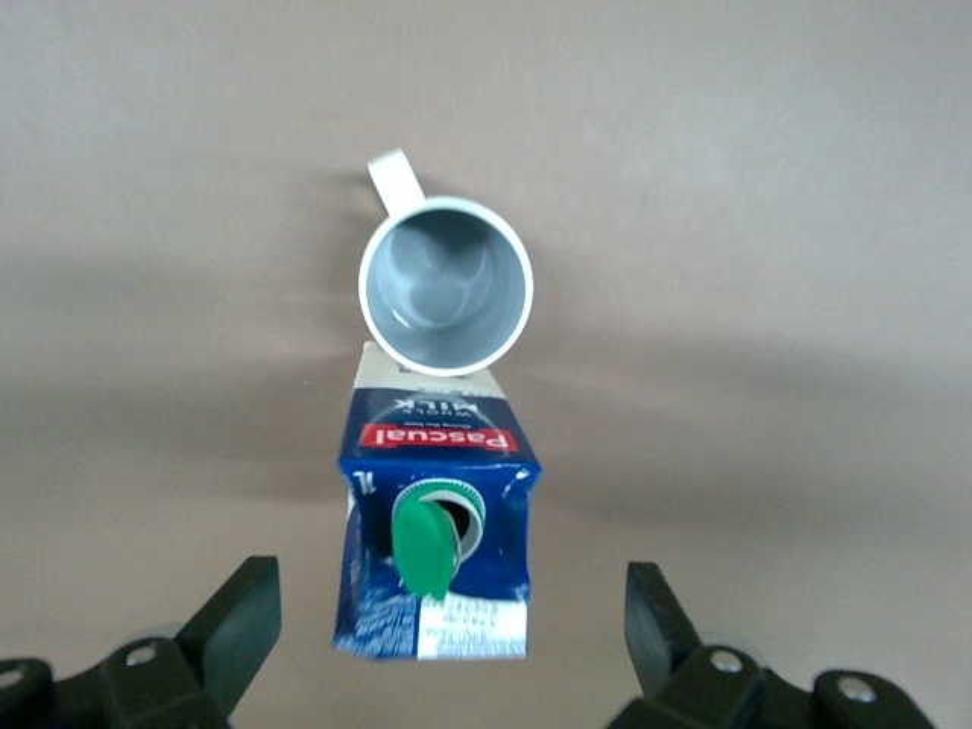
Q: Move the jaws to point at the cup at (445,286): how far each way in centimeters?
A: 1.8 cm left / 9.7 cm up
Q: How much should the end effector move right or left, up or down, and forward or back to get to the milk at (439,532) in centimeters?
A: 0.5 cm left / 1.2 cm up / 1.7 cm forward
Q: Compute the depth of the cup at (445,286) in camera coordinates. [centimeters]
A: 36.4 cm
